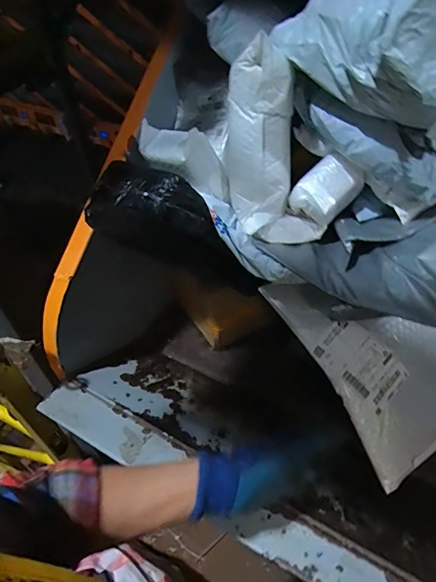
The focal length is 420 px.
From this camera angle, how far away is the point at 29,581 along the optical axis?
22.3 cm

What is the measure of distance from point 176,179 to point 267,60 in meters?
0.17

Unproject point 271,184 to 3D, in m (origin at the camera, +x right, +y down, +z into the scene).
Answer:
(0.070, -0.140, 0.549)

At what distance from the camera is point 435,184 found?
18.27 inches

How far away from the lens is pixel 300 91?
55.1 cm

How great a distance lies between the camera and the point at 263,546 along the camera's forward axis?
20.24 inches

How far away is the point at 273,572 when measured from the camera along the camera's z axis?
114.9 centimetres

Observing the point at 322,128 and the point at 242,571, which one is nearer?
the point at 322,128

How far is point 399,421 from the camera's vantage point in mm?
558

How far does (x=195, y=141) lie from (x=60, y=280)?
0.29 m

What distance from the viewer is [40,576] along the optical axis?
232mm

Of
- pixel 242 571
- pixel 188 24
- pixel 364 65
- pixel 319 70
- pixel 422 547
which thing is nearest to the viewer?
pixel 364 65

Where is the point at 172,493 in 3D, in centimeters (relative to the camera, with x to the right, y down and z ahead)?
(-4.6, 20.7, 42.6)

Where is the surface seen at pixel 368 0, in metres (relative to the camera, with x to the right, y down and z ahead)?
(0.148, -0.286, 0.411)

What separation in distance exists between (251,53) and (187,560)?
1.27 meters

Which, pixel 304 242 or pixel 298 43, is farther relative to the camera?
pixel 304 242

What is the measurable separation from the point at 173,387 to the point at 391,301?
41.0 centimetres

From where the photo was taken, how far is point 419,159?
0.45 m

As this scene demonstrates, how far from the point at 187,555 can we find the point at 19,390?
0.84 meters

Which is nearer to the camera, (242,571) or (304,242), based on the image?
(304,242)

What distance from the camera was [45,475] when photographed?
1.304ft

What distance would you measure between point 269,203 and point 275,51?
0.586 ft

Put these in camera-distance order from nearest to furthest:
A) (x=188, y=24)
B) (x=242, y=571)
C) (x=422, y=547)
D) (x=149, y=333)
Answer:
1. (x=422, y=547)
2. (x=188, y=24)
3. (x=149, y=333)
4. (x=242, y=571)
